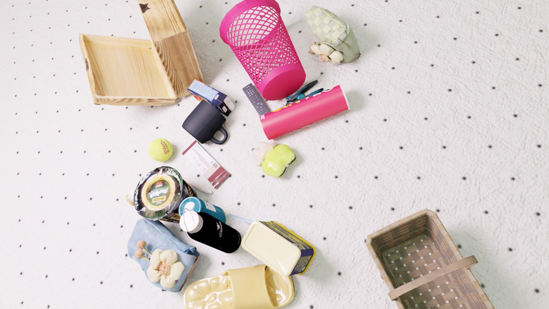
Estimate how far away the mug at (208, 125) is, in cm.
107.3
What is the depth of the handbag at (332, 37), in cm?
105.3
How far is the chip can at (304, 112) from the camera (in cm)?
100.1
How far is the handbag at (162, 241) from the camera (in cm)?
94.1
